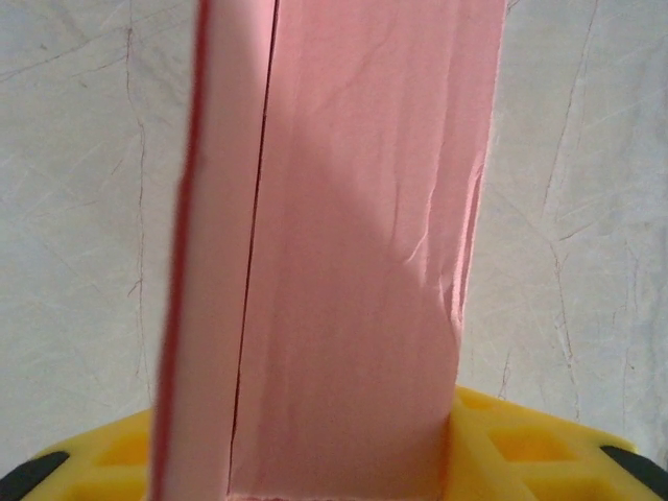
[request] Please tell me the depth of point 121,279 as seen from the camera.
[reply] Estimated at 0.159 m.
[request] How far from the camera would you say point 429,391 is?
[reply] Roughly 0.073 m from the viewpoint.
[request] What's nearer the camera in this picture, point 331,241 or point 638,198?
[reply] I'd say point 331,241.
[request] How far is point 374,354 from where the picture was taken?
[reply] I'd say 0.071 m.
